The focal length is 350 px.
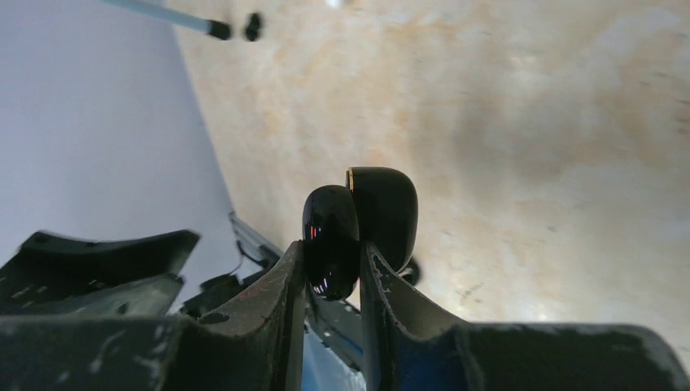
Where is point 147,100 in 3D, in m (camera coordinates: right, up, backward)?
(-0.389, 0.192, -0.688)

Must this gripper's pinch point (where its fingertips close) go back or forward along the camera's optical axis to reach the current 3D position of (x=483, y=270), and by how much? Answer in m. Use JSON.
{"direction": "forward", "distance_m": 0.058}

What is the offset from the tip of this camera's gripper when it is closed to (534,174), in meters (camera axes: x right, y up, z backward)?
(0.090, 0.031, -0.010)

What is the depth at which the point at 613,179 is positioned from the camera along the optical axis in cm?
13.2

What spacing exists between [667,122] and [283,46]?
27.9 centimetres

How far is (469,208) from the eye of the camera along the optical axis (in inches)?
7.85

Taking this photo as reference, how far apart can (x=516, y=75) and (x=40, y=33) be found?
0.76 metres

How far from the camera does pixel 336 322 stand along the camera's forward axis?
0.45m

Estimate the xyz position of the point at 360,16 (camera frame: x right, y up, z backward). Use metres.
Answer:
(0.010, 0.112, -0.217)

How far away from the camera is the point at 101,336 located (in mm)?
33

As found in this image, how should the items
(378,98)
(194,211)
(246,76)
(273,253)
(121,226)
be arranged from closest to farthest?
(378,98)
(246,76)
(273,253)
(121,226)
(194,211)

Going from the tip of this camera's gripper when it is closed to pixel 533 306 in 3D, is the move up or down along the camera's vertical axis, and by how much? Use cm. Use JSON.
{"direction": "down", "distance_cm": 3.7}

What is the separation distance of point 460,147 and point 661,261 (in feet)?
0.32

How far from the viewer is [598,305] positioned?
0.509 ft

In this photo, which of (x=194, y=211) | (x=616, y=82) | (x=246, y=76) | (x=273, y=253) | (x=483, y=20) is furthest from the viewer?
(x=194, y=211)

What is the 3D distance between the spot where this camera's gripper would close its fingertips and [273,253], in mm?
471

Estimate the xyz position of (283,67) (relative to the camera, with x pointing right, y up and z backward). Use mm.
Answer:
(-58, 122, -329)

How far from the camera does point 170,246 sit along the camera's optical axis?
0.26m

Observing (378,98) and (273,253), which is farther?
(273,253)

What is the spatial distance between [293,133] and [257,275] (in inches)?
12.39

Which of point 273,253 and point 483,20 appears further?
point 273,253

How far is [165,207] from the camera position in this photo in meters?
0.74

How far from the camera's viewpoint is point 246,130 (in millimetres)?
491

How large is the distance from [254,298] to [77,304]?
0.599ft

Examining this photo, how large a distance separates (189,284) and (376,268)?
795mm

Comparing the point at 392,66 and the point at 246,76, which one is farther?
the point at 246,76

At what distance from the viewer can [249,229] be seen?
2.310 feet
